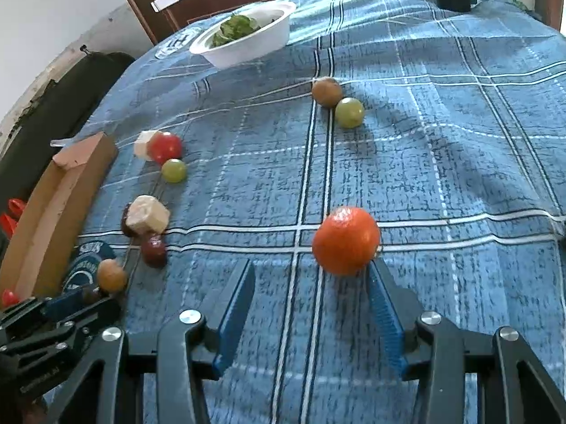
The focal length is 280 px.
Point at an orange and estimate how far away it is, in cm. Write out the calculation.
Position in the image: (345, 241)
Edge pixels: (321, 266), (371, 216)
Size in pixels = sqrt((371 - 321)^2 + (266 - 216)^2) = 71 px
True size ≈ 3.3 cm
Distance = focal length * true size / size in pixels = 280 * 3.3 / 71 = 13.0 cm
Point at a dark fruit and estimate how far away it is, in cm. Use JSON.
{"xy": [126, 229], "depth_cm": 19.2}
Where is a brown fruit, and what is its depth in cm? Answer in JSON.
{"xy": [154, 253], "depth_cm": 16.8}
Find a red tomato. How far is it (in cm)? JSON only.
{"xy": [164, 146], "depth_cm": 22.7}
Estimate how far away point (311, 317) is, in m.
0.129
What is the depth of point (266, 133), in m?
0.225
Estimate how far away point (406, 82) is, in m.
0.215
